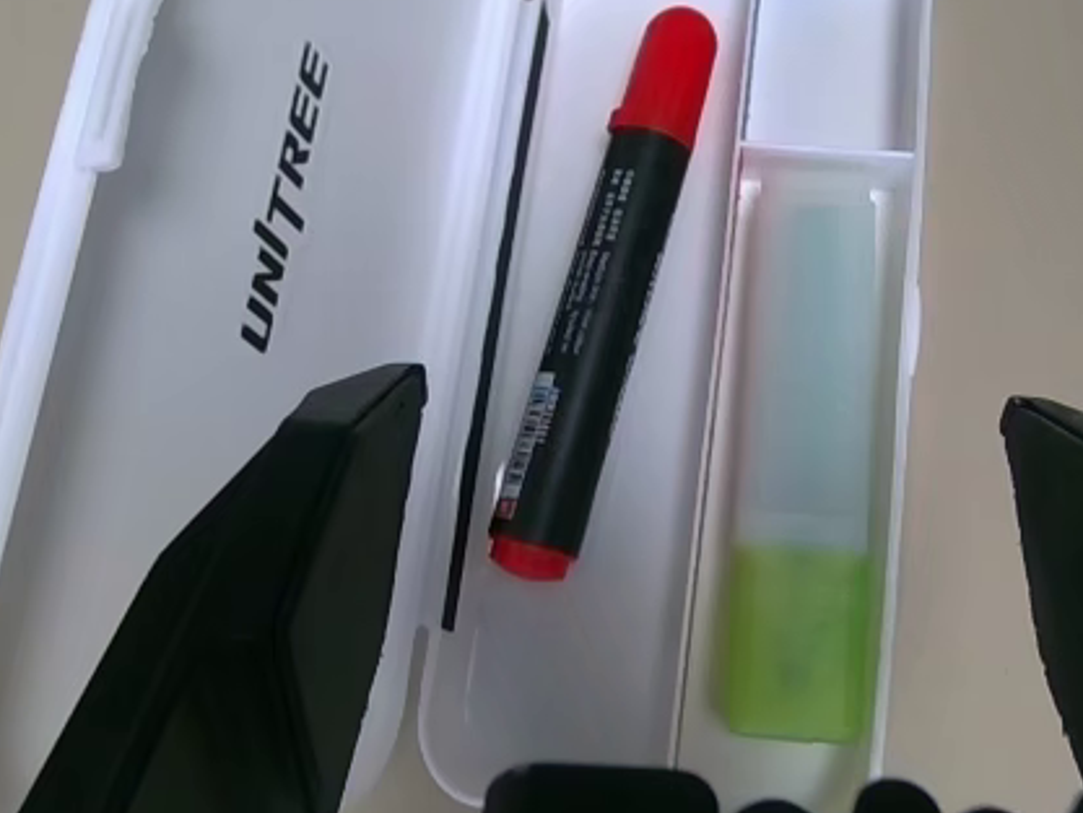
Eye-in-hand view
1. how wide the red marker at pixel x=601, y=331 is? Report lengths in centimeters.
Something like 1.7 cm.
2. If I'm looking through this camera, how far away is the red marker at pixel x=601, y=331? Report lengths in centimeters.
20.3 cm from the camera.
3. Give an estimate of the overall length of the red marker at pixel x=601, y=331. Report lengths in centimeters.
Roughly 12.5 cm.
